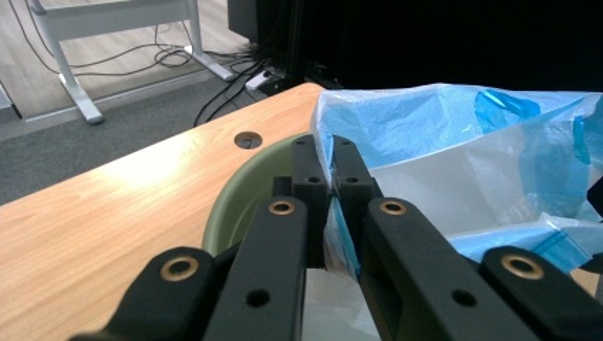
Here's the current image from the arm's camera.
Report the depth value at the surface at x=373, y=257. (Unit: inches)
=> Maybe 3.0 in.
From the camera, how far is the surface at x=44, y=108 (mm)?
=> The surface at x=44, y=108 sits about 1475 mm away.
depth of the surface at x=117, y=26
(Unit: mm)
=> I'd say 1594 mm.
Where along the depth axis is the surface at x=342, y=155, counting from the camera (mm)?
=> 104 mm from the camera.
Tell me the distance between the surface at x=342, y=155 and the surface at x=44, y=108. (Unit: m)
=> That's roughly 1.876 m.
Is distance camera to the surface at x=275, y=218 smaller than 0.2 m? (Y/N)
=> Y
